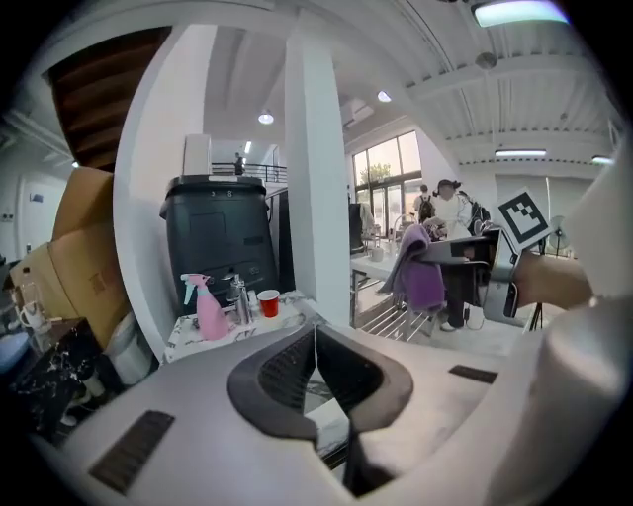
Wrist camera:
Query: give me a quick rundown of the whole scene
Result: The view is from a gripper in a bright, white-walled indoor space with a white pillar in the middle. A pink spray bottle and a red cup sit on a small marble-patterned surface in front of a big dark bin, with a cardboard box off to the left. On the right there's a purple cloth hanging, a black-and-white square marker near someone's arm, and people in the background by tall windows.
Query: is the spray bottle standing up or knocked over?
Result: The spray bottle is standing upright.
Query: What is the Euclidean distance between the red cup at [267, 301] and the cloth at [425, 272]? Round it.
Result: approx. 0.42m
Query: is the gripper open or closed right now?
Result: The gripper is open, with a gap between its jaws.
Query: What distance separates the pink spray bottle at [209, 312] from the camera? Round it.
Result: approx. 0.33m
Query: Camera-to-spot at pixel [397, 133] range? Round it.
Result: approx. 3.73m
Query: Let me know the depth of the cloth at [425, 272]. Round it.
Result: approx. 0.18m
